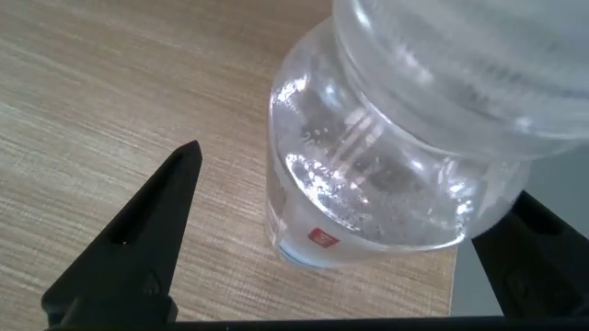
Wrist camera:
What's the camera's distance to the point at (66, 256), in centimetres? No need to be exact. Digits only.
20
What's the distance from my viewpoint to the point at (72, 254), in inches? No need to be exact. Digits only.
8
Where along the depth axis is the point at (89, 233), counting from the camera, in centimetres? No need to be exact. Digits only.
21
